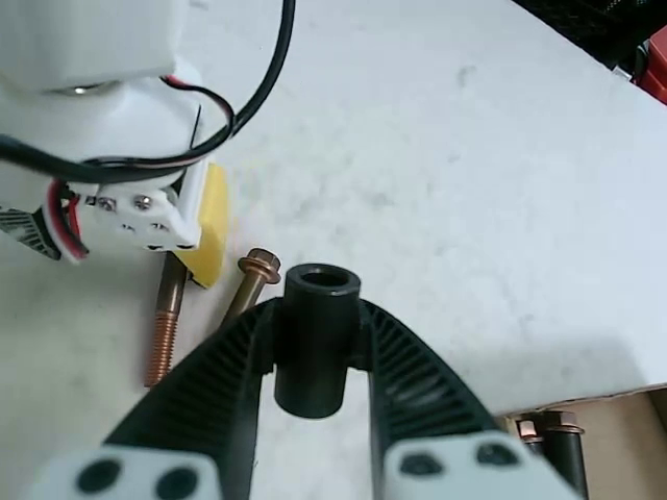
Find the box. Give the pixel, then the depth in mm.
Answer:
[615, 439], 251 mm

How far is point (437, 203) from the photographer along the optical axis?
28.2 centimetres

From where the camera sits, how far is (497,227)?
288 mm

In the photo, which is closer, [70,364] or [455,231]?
[70,364]

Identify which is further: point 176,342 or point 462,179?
point 462,179

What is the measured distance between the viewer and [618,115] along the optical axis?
1.263 feet

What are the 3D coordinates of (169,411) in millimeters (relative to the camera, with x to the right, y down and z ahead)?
(-33, 30, 89)

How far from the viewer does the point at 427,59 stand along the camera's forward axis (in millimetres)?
345

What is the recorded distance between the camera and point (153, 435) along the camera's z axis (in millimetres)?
83

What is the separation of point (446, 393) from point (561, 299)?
213 millimetres

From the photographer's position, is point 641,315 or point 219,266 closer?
point 219,266

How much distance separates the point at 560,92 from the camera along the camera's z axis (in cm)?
37.5

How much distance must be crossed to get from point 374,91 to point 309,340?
231 millimetres

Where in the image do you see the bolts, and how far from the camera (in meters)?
(247,283), 0.216 meters

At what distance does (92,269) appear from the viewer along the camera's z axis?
0.209 metres

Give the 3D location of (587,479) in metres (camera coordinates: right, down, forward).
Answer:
(0.123, 0.115, 0.237)

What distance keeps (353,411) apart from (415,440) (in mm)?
138

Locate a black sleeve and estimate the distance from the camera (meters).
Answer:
[314,366], 0.126 meters

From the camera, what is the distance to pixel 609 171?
1.138 ft

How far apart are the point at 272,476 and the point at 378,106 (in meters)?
0.224
